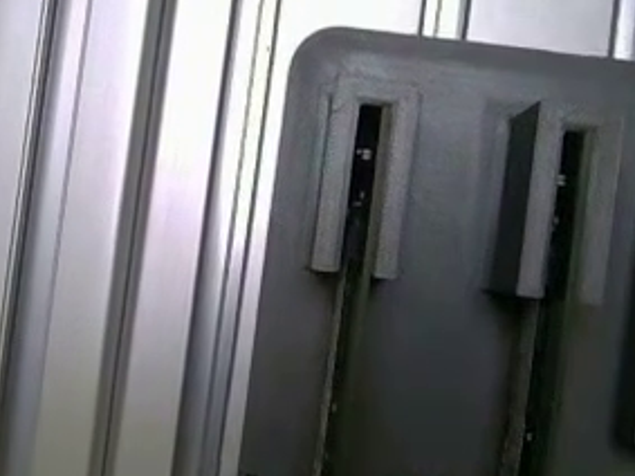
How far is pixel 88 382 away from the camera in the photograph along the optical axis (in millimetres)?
184

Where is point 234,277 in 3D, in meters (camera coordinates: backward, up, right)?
(-0.187, -0.008, -0.018)

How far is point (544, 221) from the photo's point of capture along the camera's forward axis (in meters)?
0.156

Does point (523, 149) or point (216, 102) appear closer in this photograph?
point (523, 149)

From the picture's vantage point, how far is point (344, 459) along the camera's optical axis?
0.174 metres

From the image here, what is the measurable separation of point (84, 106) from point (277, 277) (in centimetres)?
5.6

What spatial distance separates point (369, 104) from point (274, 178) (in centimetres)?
2.9

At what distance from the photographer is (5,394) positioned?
18.4cm

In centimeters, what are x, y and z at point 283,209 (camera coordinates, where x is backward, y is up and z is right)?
(-17.7, 0.6, -0.7)

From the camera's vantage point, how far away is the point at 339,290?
168mm

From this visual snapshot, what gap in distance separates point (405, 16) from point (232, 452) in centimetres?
9.9

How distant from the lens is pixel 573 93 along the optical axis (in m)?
0.179

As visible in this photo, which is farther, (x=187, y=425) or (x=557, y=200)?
(x=187, y=425)

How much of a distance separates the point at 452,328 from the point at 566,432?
1.19 inches

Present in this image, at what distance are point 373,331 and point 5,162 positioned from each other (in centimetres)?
8.6

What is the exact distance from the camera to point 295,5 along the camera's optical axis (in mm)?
189

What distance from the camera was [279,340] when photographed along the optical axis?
0.176 m

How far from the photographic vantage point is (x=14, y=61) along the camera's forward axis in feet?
0.613

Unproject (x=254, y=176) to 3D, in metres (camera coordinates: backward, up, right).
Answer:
(-0.188, 0.013, -0.013)
